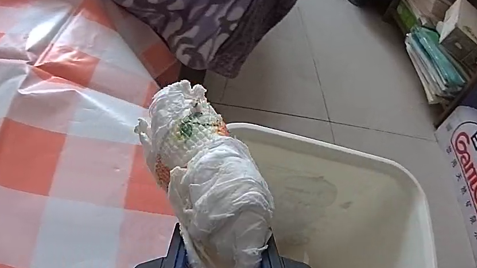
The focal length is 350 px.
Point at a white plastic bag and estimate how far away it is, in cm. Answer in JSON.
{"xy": [221, 199], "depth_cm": 10.2}
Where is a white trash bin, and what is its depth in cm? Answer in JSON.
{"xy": [352, 214], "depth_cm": 37.8}
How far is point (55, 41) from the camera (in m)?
0.321
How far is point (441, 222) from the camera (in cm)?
63.2
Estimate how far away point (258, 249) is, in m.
0.100
